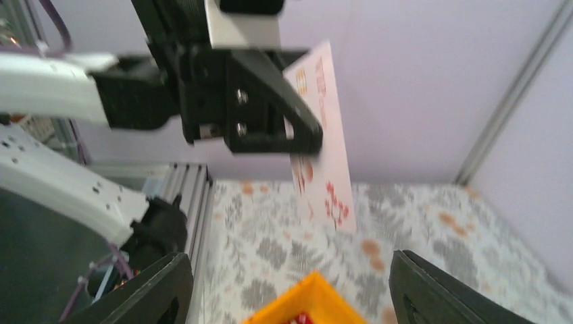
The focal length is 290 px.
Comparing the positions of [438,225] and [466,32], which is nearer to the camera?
[466,32]

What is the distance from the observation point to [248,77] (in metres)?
0.163

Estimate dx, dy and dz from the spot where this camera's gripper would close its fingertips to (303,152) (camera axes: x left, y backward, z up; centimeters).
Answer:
(-0.6, -5.3, 4.0)

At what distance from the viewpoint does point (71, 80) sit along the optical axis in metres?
0.260

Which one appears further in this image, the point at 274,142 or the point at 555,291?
the point at 555,291

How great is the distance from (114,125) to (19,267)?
388mm

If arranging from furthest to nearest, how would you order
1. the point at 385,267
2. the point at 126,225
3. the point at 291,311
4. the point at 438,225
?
the point at 438,225 → the point at 385,267 → the point at 291,311 → the point at 126,225

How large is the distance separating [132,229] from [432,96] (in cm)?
66.7

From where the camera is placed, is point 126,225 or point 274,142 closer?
point 274,142

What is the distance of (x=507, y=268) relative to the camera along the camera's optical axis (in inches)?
23.48

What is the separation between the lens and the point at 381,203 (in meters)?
0.713

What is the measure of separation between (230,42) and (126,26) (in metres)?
0.478

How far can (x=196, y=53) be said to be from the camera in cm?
16.8

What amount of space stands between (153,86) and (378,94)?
0.533 m

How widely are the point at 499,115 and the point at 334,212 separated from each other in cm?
78.1

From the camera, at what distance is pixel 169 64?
24.4cm

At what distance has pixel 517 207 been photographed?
684mm

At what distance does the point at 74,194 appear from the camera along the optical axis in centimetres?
35.2

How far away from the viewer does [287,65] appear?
0.583 ft

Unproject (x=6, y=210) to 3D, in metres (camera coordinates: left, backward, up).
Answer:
(0.542, -0.554, -0.088)

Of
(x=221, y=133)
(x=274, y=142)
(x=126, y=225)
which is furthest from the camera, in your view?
(x=126, y=225)

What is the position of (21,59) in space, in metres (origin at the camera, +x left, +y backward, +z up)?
(0.246, -0.266, 0.098)

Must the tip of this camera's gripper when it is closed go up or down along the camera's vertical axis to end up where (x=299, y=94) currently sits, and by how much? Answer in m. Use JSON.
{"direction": "up", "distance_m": 0.071}

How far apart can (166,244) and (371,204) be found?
1.582 feet

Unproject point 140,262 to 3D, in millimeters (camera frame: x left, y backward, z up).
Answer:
(204, -398, -136)

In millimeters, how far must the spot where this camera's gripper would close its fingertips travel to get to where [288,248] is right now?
494

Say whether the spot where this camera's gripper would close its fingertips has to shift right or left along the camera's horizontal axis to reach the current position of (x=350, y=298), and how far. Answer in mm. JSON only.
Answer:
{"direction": "right", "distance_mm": 107}
